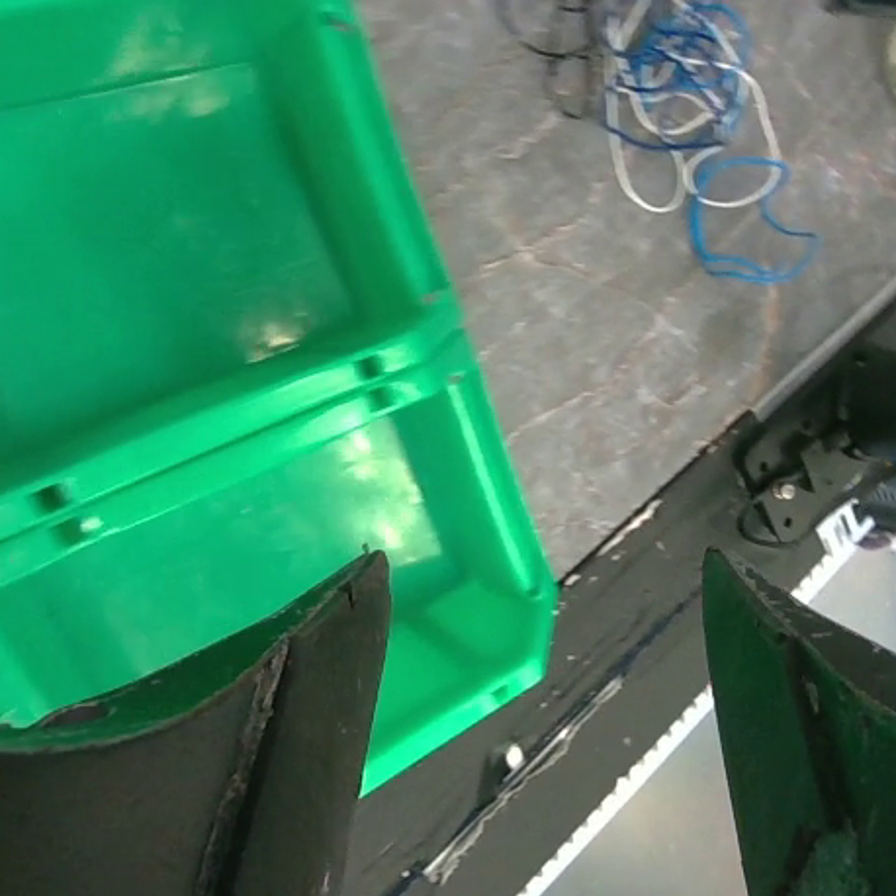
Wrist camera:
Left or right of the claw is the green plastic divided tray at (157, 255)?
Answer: left
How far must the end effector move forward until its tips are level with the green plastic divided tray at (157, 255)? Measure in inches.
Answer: ~5.7 in
